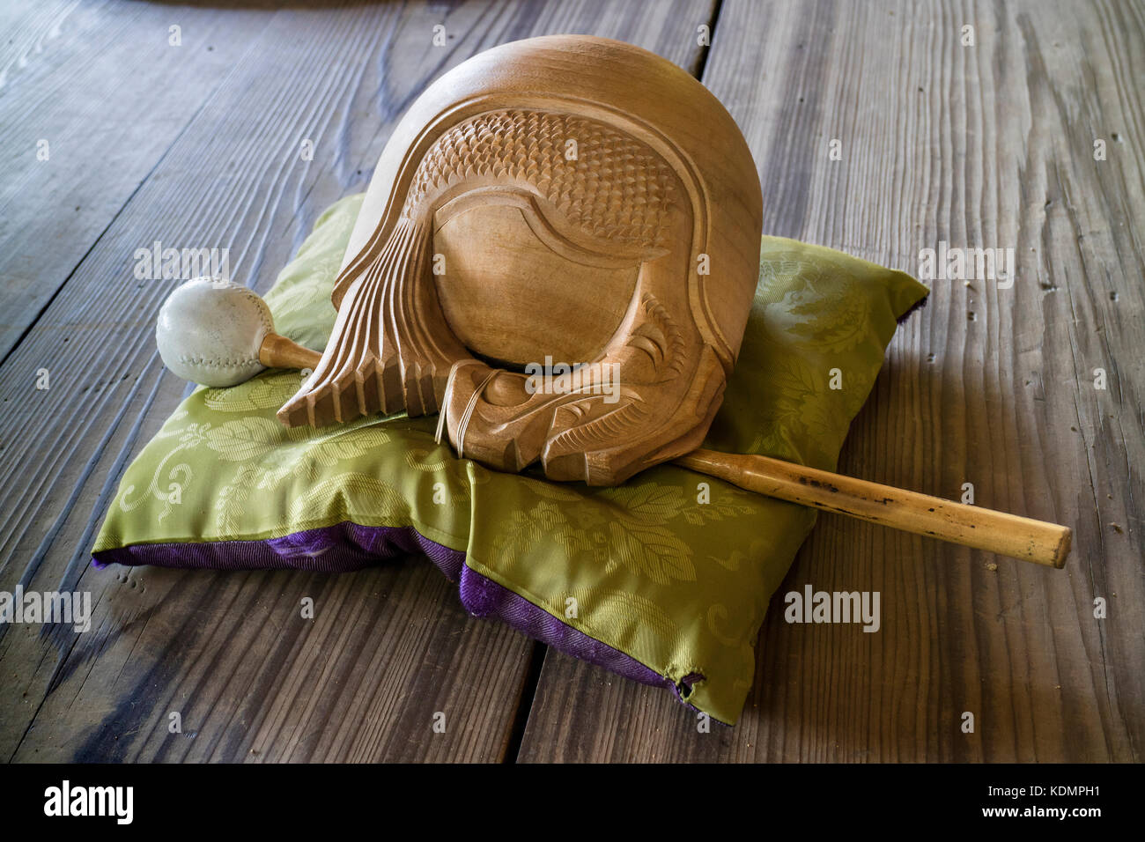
Guess how far the wooden mallet at <245, 347> is from the lens.
A) 11 inches
B) 53 inches
C) 24 inches
C) 24 inches
Under 10 inches from the camera, the carved wooden mokugyo at <550, 262>?
A) No
B) Yes
A) No
How far away from the viewer does the green silk cushion at <534, 527> sit?
A) 22 inches
B) 11 inches
A) 22 inches
Is the spot at pixel <933, 609> more than 40 inches from where the picture was taken?
A) No
B) Yes
A) No
